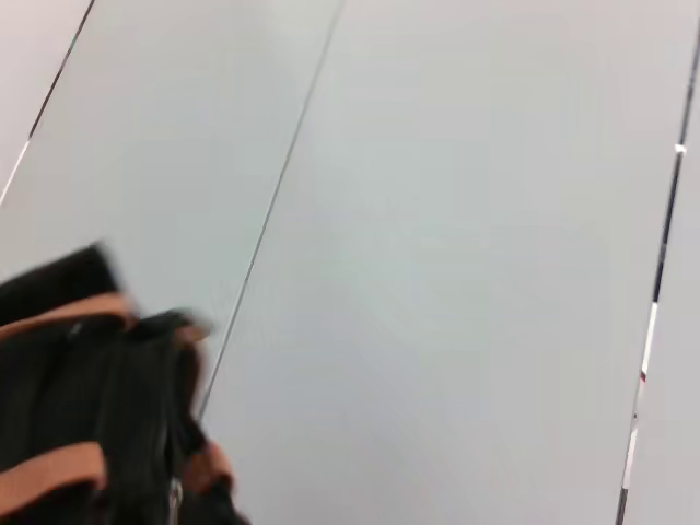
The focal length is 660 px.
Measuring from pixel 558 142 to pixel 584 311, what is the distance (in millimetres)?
161

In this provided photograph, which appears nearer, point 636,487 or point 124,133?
point 636,487

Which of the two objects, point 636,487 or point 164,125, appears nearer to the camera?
point 636,487

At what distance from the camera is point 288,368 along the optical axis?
2.039 feet

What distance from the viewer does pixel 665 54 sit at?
1.981ft

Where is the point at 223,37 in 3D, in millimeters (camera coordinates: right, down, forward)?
(-155, -264, 776)

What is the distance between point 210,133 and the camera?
0.737 metres

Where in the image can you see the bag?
(88, 417)

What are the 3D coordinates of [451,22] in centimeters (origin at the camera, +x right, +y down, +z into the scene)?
(9.7, -25.1, 69.1)

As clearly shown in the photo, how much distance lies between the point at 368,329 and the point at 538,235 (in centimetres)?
17.5

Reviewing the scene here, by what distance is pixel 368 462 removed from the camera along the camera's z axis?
57.4cm

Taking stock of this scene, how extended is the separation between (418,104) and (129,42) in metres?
0.386

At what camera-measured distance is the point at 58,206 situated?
0.776m

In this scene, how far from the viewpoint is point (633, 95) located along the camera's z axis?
0.602 metres

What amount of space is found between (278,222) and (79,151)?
28.8 centimetres

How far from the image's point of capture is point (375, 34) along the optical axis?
0.716 meters

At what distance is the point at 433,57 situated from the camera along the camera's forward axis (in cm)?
68.6
